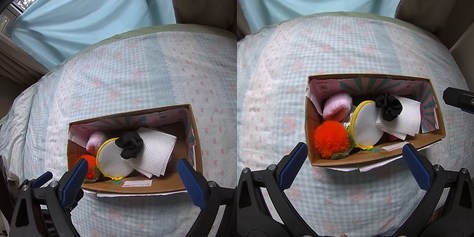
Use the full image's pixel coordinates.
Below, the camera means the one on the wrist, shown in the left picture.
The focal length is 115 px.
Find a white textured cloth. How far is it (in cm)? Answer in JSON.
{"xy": [156, 152], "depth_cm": 24.3}
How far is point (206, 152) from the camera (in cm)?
26.1
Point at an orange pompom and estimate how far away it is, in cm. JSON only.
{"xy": [91, 165], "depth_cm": 27.1}
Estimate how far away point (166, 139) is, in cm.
24.6
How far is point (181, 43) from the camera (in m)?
0.355
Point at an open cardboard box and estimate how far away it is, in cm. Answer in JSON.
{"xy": [197, 149], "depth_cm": 19.2}
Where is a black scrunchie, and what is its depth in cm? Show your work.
Position in the image: (129, 145)
Opposite edges: (122, 151), (141, 138)
Size in the image = √((141 − 122)² + (151 − 138)²) = 23 px
True size ≈ 5.3 cm
Distance = focal length × true size ÷ size in the image = 115 × 5.3 ÷ 23 = 26.5 cm
